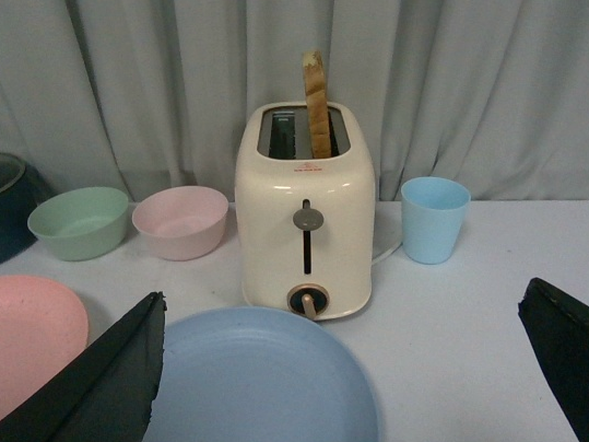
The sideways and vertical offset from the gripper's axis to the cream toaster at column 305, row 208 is 0.3 centimeters right and 11.4 centimeters down.
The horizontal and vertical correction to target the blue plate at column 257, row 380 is 3.7 centimeters left and 25.4 centimeters down.
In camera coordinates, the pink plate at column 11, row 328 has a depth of 43.0 centimeters.
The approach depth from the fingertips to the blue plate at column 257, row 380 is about 16.9 centimeters.
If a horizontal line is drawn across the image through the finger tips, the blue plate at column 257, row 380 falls below it.
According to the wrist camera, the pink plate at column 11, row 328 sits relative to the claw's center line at 26.0 centimeters down.
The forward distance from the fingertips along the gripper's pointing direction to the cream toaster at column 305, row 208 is 22.3 centimeters.
